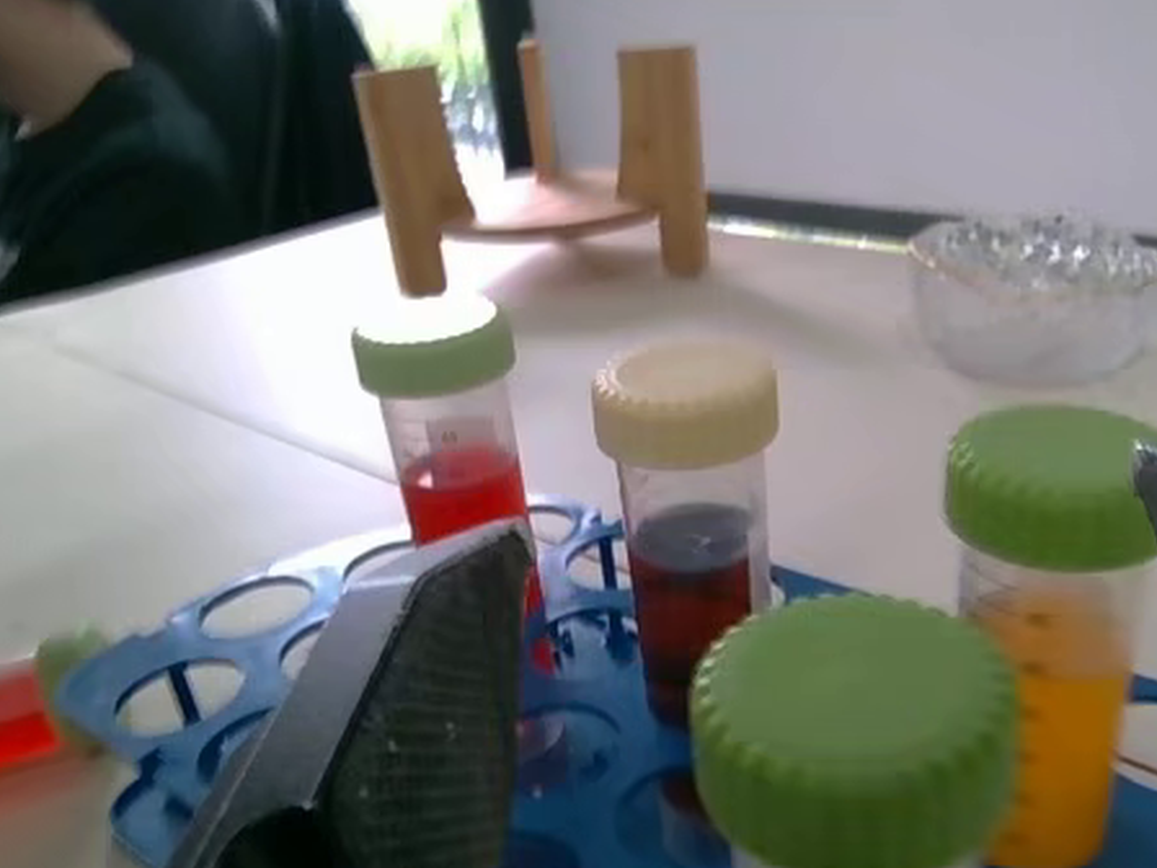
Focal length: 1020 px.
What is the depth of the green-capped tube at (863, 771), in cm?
10.8
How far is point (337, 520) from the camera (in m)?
0.407
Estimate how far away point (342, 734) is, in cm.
6.5
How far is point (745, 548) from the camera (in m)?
0.202
